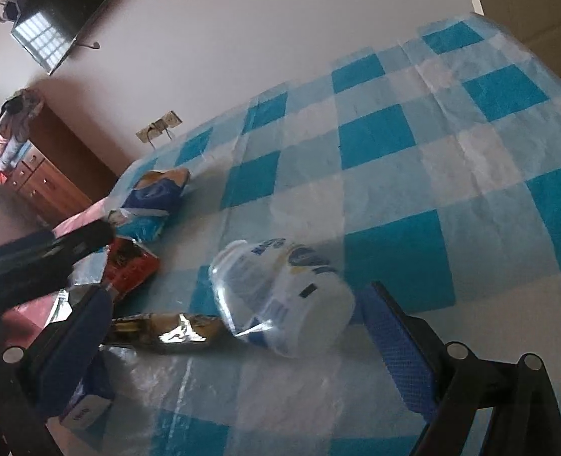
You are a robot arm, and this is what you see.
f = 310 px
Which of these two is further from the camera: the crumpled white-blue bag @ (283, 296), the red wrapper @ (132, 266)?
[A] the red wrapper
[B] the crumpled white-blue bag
A
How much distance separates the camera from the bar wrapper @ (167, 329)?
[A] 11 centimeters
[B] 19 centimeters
B
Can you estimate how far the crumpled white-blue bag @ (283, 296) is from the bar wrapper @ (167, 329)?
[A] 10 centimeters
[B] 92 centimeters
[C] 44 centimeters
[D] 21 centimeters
A
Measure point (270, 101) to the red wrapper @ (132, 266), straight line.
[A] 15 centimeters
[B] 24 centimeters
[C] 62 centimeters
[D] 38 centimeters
B
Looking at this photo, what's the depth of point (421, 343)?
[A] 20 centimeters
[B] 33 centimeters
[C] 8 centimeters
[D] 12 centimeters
C
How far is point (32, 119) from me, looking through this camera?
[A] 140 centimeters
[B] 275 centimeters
A
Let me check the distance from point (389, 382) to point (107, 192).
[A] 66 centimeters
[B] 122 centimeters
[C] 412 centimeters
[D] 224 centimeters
D
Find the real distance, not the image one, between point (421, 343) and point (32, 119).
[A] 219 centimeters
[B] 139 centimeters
A
